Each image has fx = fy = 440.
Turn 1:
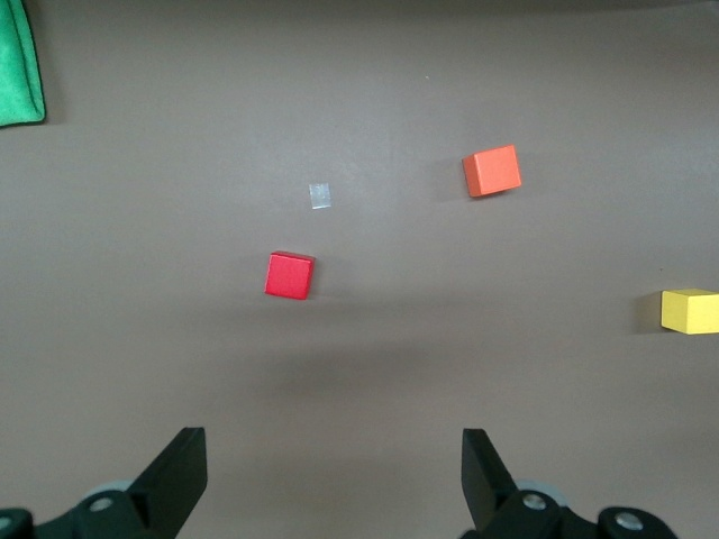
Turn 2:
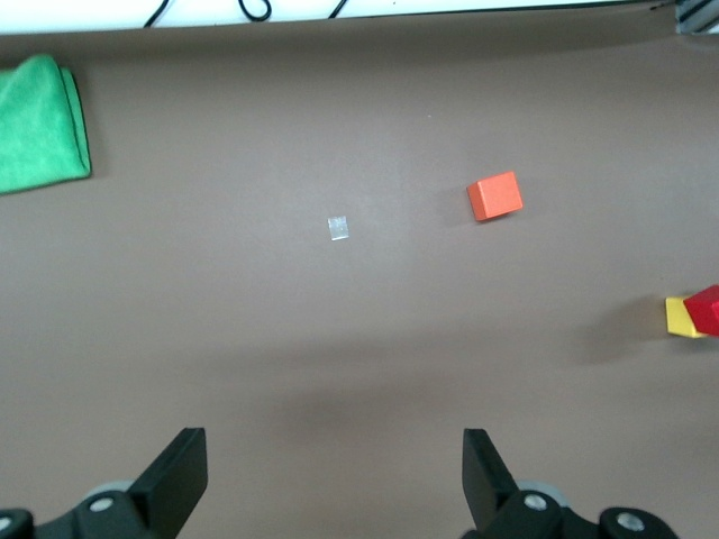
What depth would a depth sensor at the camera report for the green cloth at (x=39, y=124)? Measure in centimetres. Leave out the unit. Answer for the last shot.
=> 55.5
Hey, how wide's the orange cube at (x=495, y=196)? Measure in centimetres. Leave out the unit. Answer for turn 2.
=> 6.6
